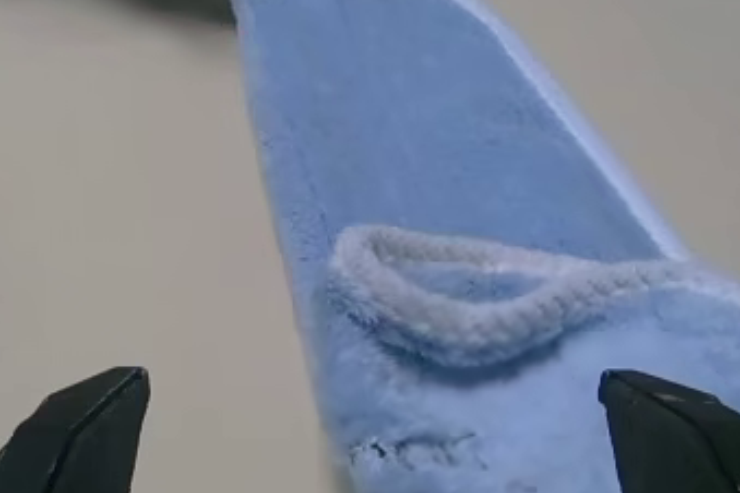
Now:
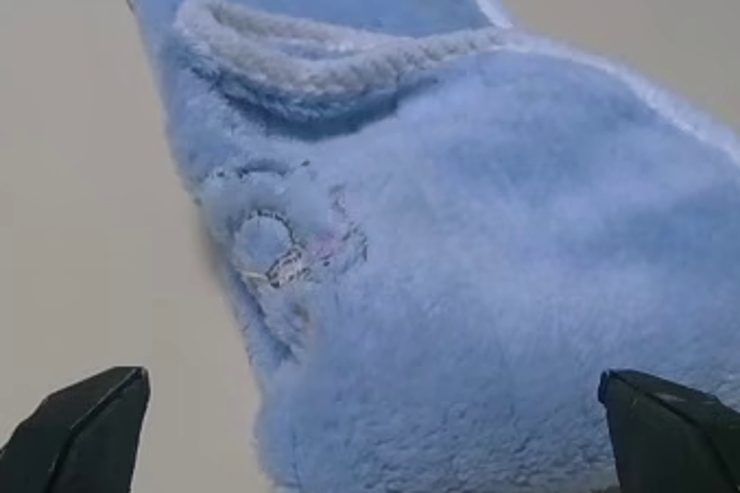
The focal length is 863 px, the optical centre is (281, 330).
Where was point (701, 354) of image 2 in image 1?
hidden
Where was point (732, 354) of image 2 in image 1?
hidden
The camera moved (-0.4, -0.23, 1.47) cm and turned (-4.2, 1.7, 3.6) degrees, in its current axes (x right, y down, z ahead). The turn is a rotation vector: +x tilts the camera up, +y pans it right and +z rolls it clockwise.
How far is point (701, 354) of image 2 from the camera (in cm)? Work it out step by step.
Match in image 1: hidden, so can't triangulate
Estimated depth ≈ 15.3 cm
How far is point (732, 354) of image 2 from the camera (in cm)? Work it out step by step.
Match in image 1: hidden, so can't triangulate
Estimated depth ≈ 15.3 cm
